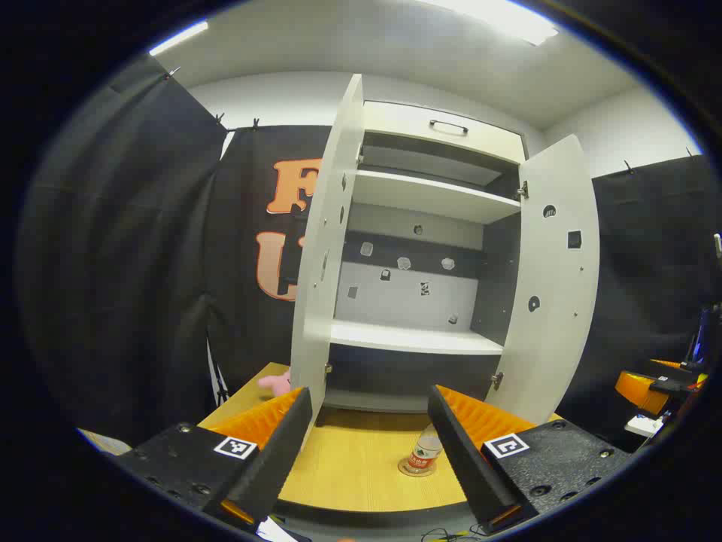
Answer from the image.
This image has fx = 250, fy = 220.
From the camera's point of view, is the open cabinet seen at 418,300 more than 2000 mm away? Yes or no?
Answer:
no
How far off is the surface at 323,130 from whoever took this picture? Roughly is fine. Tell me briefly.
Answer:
It's 1026 mm away.
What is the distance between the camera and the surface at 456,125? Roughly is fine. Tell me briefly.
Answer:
That's 563 mm.
